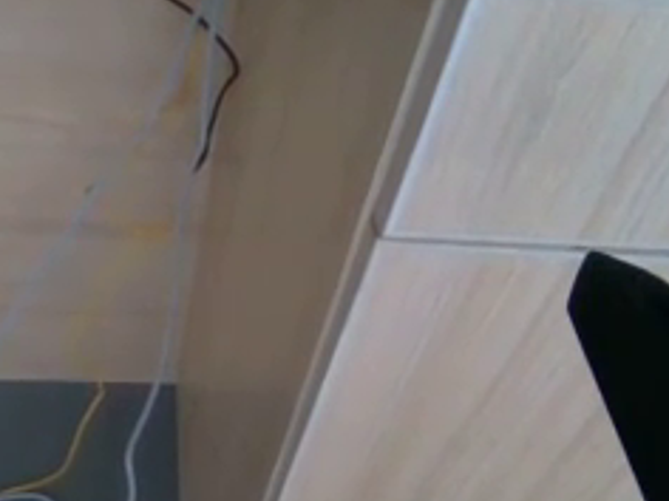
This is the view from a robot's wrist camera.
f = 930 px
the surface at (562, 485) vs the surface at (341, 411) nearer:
surface at (341, 411)
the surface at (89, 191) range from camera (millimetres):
1038
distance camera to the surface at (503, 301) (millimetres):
495
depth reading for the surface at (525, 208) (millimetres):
448
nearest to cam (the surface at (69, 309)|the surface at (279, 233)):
surface at (279, 233)
